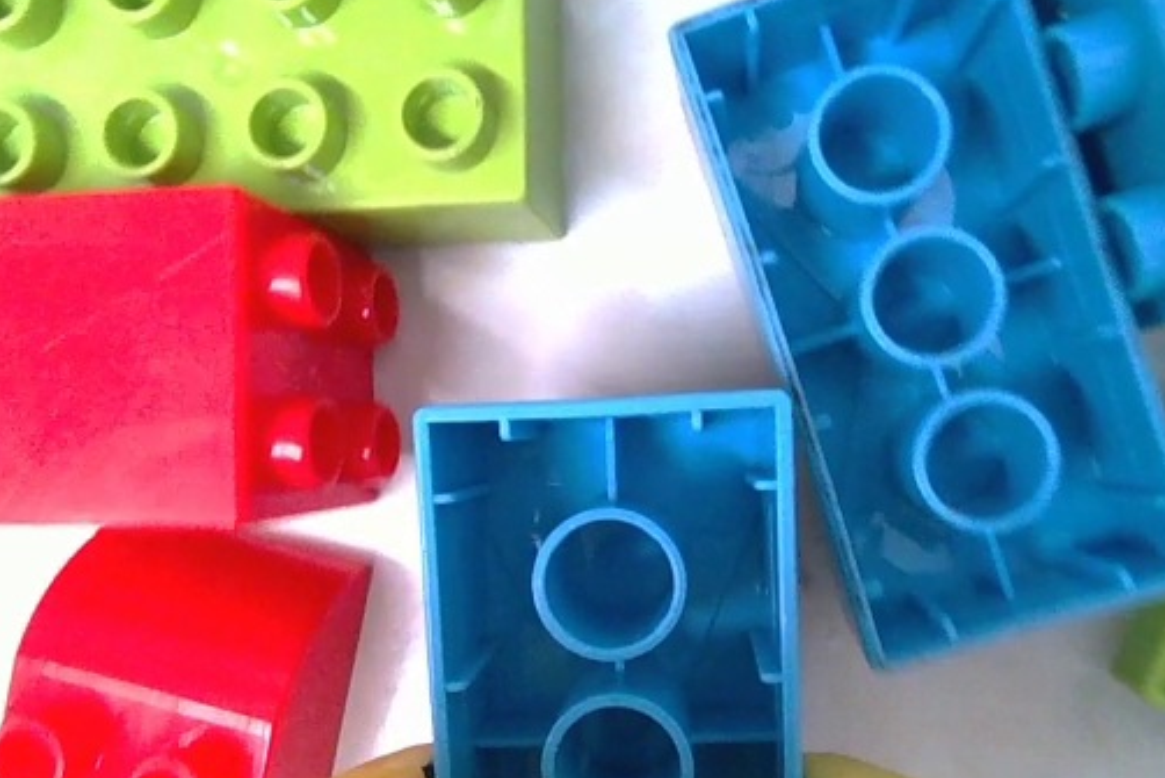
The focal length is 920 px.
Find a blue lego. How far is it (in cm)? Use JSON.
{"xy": [637, 505], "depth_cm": 8.2}
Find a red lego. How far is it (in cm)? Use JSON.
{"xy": [126, 354], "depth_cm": 8.3}
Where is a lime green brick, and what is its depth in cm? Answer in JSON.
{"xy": [342, 63], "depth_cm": 9.3}
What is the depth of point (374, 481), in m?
0.10
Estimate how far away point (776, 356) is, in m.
0.09
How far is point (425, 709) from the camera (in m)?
0.11
